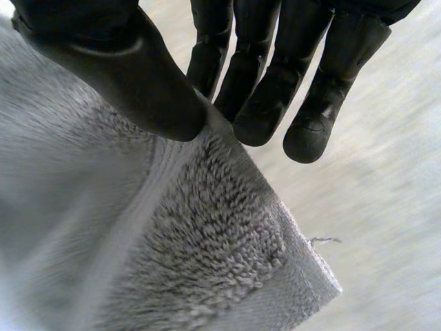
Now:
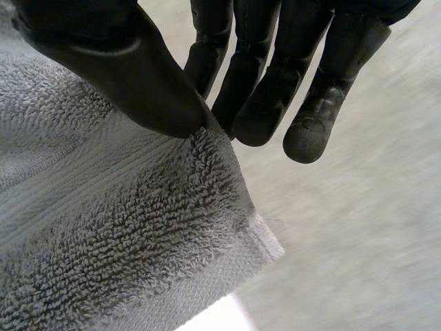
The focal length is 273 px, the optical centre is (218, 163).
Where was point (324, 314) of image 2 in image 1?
out of view
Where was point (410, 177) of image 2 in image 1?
[345, 261]
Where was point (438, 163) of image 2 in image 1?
[367, 244]
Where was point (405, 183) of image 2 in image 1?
[342, 267]
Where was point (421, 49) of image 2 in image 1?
[333, 139]
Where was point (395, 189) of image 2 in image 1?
[334, 274]
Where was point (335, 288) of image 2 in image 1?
out of view
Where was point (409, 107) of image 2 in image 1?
[333, 192]
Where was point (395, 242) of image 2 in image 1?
out of view
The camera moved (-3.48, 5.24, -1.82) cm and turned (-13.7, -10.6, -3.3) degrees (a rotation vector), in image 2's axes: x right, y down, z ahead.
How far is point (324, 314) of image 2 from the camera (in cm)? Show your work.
Match in image 1: out of view, so can't triangulate
Estimated depth: about 54.7 cm
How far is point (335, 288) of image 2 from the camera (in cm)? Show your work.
Match in image 1: out of view, so can't triangulate
Estimated depth: about 53.9 cm
